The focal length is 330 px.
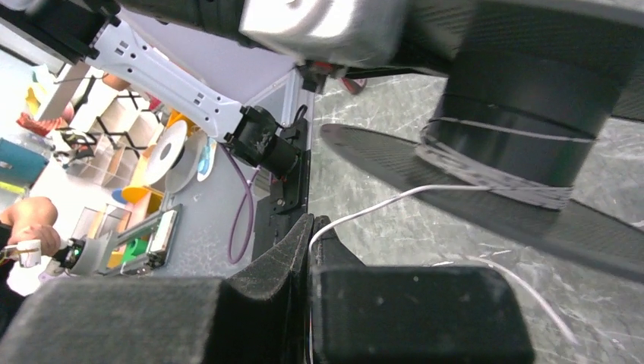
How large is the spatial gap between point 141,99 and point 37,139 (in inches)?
31.26

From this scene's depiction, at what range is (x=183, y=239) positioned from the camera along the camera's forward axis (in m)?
0.770

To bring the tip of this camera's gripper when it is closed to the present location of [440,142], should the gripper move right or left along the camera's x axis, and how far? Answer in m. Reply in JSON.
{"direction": "right", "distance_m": 0.065}

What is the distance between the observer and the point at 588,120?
0.144 meters

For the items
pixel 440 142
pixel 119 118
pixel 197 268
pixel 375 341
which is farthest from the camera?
pixel 119 118

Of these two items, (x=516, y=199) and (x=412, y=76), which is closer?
(x=516, y=199)

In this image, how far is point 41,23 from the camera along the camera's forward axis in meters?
0.350

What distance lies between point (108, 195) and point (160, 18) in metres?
2.770

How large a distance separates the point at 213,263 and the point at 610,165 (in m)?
0.621

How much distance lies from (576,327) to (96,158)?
116.21 inches

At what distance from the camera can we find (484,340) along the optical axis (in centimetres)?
2.9

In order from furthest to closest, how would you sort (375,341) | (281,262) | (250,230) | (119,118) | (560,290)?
1. (119,118)
2. (250,230)
3. (560,290)
4. (281,262)
5. (375,341)

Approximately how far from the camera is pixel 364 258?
429 mm

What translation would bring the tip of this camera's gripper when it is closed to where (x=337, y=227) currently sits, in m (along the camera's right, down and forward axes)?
(0.020, 0.050, 0.333)

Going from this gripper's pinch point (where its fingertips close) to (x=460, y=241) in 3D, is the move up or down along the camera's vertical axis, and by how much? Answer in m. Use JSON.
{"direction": "down", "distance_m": 0.048}

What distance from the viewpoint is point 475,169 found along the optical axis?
15.7cm

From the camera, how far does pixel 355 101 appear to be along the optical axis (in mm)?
589

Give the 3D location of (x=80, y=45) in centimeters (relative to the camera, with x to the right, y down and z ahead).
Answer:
(-28.3, -15.5, 37.2)

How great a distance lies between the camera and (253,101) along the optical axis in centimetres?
85.8

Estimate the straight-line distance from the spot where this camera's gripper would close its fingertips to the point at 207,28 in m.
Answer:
0.127

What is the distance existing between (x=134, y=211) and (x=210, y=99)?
7.301 feet

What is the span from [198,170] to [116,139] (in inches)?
87.66

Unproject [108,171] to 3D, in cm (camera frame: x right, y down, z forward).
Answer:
(-168.2, -6.7, 251.0)

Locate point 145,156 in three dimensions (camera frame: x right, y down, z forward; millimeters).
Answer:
(-1461, -192, 2623)

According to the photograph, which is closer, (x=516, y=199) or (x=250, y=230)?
(x=516, y=199)

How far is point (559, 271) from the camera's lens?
29.2 cm

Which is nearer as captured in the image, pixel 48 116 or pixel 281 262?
pixel 281 262
